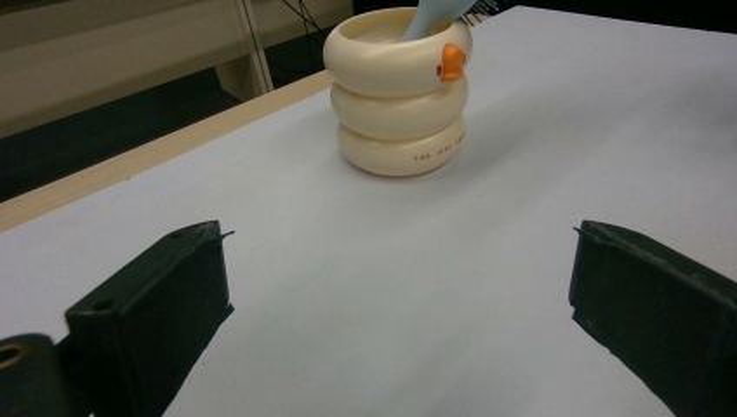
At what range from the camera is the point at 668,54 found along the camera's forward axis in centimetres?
42.7

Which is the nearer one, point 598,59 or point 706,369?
point 706,369

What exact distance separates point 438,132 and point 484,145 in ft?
0.233

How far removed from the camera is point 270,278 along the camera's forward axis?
0.753 feet

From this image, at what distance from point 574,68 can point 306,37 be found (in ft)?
6.948

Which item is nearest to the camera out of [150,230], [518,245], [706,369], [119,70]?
[706,369]

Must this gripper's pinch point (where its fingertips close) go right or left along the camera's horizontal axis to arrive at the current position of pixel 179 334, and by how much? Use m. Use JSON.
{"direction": "left", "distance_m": 0.046}

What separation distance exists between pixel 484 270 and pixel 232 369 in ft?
0.482

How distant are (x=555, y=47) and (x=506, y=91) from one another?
15.0 cm

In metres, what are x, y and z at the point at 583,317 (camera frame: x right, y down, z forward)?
(0.051, 0.025, 0.088)

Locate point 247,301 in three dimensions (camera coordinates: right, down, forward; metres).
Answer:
(-0.070, 0.053, 0.218)

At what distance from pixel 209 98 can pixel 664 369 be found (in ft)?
7.850

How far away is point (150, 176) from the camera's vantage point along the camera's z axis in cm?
32.8

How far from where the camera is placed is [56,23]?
1209 millimetres

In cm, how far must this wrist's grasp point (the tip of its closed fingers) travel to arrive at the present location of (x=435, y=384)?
9.8

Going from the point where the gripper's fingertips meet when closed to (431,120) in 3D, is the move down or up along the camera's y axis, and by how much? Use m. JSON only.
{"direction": "up", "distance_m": 0.068}

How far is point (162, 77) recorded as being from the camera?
4.910 ft

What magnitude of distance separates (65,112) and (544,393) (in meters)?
1.688

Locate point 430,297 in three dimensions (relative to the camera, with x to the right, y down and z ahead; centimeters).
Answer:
(3.4, 4.9, 21.0)

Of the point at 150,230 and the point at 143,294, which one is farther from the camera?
the point at 150,230

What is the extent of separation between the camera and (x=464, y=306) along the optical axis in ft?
0.670

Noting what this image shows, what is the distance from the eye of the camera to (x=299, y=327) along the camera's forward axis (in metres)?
0.202

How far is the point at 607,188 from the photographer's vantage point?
10.53 inches

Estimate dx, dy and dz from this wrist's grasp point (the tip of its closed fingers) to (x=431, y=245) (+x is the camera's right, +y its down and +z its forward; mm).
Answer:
(30, 16, 126)

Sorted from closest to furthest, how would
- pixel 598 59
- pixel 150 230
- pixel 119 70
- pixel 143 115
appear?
pixel 150 230 < pixel 598 59 < pixel 119 70 < pixel 143 115

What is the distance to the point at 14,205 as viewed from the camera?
1.149 feet

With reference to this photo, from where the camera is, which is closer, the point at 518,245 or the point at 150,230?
the point at 518,245
